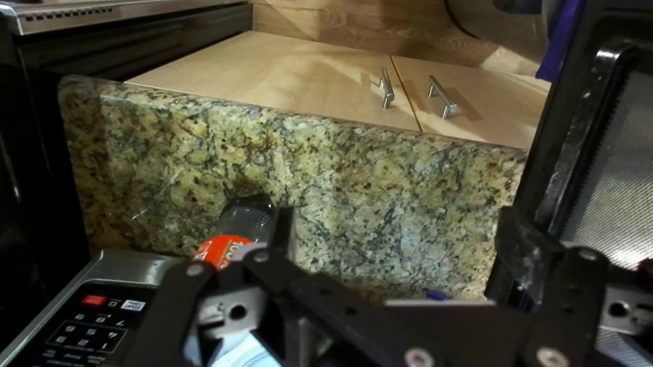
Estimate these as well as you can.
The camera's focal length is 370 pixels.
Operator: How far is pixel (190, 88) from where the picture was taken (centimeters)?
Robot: 50.8 cm.
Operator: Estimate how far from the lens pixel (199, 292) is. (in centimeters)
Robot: 9.7 cm.
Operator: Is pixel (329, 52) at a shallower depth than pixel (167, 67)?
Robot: Nope.
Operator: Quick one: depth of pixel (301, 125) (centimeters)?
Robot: 38.3 cm.
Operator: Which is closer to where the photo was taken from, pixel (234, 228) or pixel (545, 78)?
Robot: Pixel (234, 228).
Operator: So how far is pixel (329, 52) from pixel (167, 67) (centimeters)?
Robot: 45.3 cm.
